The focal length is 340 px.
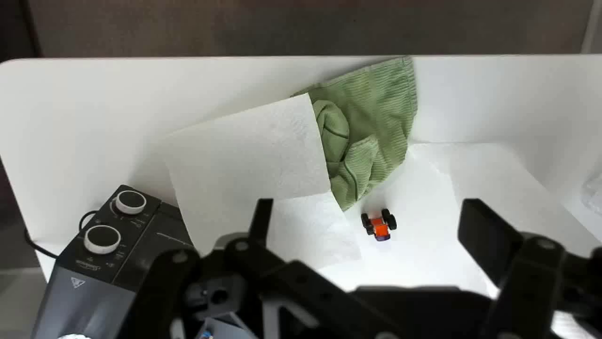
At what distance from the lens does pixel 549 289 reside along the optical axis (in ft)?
0.285

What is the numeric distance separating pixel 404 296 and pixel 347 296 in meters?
0.019

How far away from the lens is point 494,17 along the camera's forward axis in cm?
132.2

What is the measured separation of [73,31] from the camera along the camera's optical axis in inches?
50.55

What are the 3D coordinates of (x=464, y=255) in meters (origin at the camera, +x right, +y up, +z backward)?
(0.322, -0.168, -0.685)

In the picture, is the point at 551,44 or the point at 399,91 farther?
the point at 551,44

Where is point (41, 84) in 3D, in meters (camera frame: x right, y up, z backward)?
(-0.416, 0.139, -0.551)

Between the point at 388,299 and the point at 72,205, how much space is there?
70.9 cm

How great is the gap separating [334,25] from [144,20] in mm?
706

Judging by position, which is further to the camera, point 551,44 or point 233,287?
point 551,44

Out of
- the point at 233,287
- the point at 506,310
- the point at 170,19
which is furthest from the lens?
the point at 170,19

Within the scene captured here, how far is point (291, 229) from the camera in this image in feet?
1.939

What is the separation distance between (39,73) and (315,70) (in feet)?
1.429

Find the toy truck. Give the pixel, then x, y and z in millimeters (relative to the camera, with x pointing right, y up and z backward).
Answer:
[379, 225], at (131, -92, -585)

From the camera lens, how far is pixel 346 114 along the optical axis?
1.842 feet

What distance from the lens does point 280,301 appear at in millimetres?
89

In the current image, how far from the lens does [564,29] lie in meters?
1.349

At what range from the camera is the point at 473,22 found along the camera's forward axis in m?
1.326
